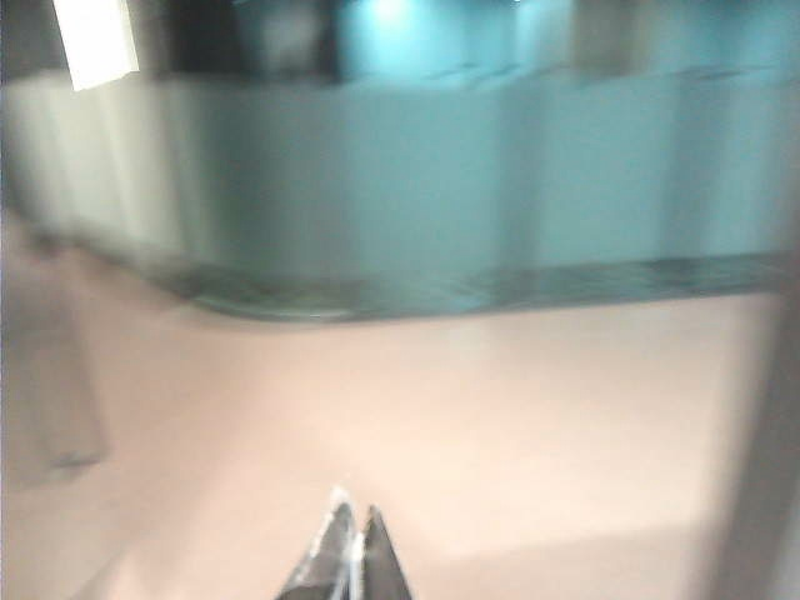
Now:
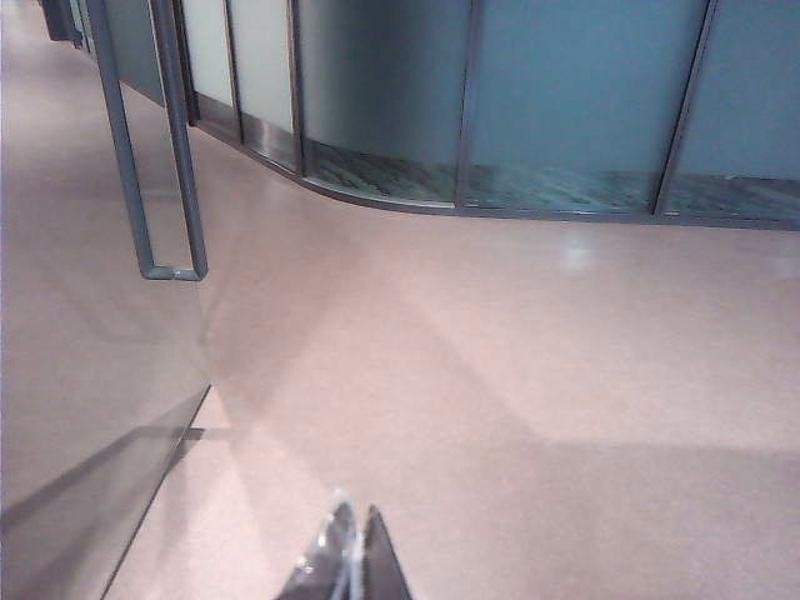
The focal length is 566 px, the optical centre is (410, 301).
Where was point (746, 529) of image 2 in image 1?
out of view
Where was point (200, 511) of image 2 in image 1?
out of view
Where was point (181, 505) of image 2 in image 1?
out of view
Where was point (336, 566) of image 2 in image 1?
on the gripper
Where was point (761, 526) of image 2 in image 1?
out of view
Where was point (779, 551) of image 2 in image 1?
out of view
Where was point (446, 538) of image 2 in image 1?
out of view
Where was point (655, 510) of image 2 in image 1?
out of view
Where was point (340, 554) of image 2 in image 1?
on the gripper
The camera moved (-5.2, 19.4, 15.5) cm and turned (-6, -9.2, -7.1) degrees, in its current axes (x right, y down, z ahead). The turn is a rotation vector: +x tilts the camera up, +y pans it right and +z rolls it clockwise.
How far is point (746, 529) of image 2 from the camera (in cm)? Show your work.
In image 1: out of view, so can't triangulate
Depth ≈ 118.9 cm
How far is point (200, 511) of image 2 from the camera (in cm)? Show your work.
In image 1: out of view, so can't triangulate
Depth ≈ 118.8 cm
